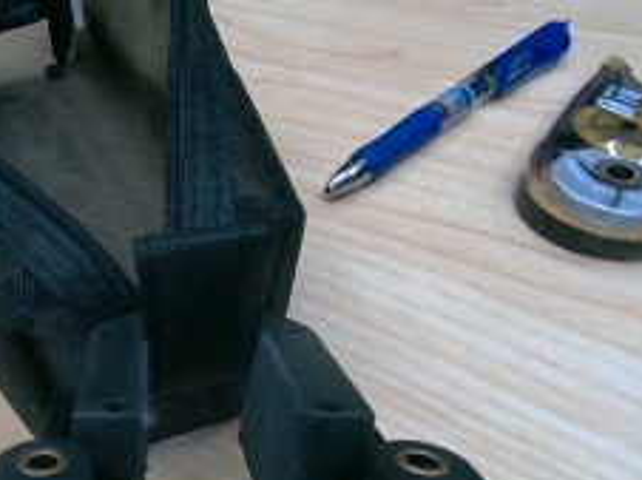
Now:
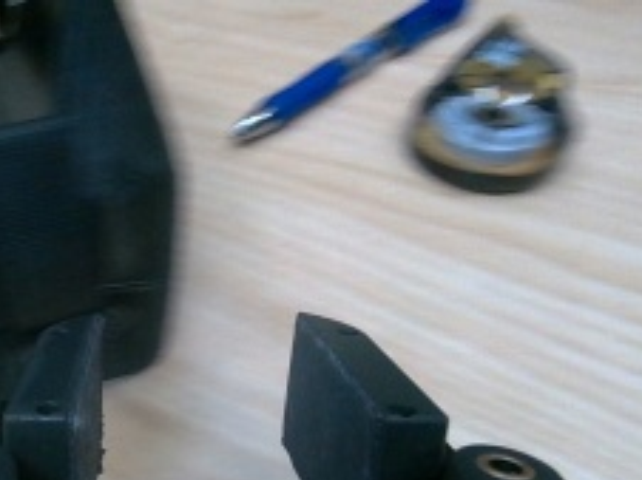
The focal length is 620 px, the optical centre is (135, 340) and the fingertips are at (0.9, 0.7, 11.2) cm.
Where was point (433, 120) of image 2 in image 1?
[550, 177]
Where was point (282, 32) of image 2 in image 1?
[361, 72]
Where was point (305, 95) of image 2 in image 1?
[402, 144]
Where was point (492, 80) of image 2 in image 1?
[614, 133]
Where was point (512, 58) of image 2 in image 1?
[634, 107]
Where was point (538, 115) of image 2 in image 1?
out of view
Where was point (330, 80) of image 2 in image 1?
[430, 129]
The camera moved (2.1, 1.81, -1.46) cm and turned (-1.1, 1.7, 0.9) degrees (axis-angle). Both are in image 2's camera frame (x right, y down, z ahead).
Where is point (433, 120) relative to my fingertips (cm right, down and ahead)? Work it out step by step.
Same point in image 1: (550, 177)
Lens distortion: small
Without the rotation = (550, 177) rotated by (1.1, -1.7, -0.9) degrees = (523, 161)
Disparity in x = 523 - 433 = 90 px
Pixels from centre = 523 - 135 = 388 px
Depth = (focal length * move right - pixels from centre * move ahead) / disparity = (620 * 2.1 - 388 * (-1.46)) / 90 = (1302 - (-566.48)) / 90 = 1868.48 / 90 = 20.8 cm
Right of the camera = (x - centre x) * depth / focal length = (433 - 135) * 20.8 / 620 = 10.0 cm
Down from the camera = (y - centre y) * depth / focal length = (120 - 340) * 20.8 / 620 = -7.4 cm
From the fingertips = (right, down, depth) - fingertips = (10.0, -7.4, 20.8) - (0.9, 0.7, 11.2) = (9.1, -8.1, 9.6) cm
Between the fingers? no
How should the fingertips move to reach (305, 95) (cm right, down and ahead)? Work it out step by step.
Same point in image 1: (402, 144)
Lens distortion: small
Without the rotation = (402, 144) rotated by (1.1, -1.7, -0.9) degrees = (379, 129)
Disparity in x = 379 - 305 = 74 px
Pixels from centre = 379 - 135 = 244 px
Depth = (focal length * move right - pixels from centre * move ahead) / disparity = (620 * 2.1 - 244 * (-1.46)) / 74 = (1302 - (-356.24)) / 74 = 1658.24 / 74 = 22.4 cm
Right of the camera = (x - centre x) * depth / focal length = (305 - 135) * 22.4 / 620 = 6.1 cm
Down from the camera = (y - centre y) * depth / focal length = (95 - 340) * 22.4 / 620 = -8.9 cm
From the fingertips = (right, down, depth) - fingertips = (6.1, -8.9, 22.4) - (0.9, 0.7, 11.2) = (5.2, -9.6, 11.2) cm
Between the fingers? no
